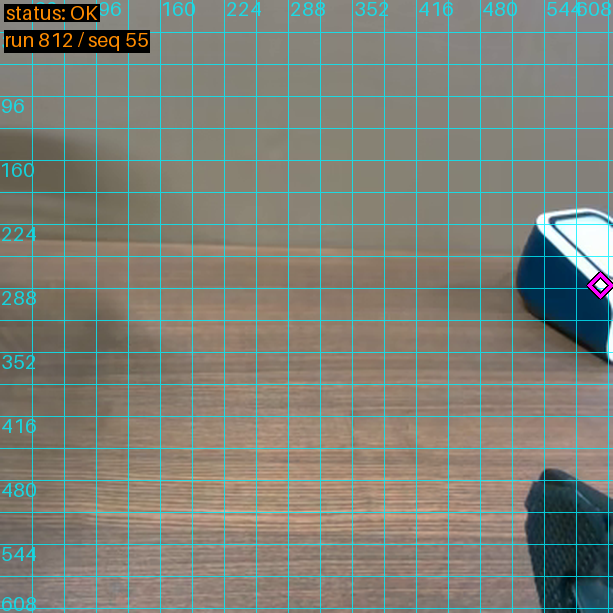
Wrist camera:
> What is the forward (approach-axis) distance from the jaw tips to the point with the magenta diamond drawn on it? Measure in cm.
32.5cm or so.
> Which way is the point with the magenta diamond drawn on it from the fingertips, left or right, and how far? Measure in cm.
Close to 27.8cm right.
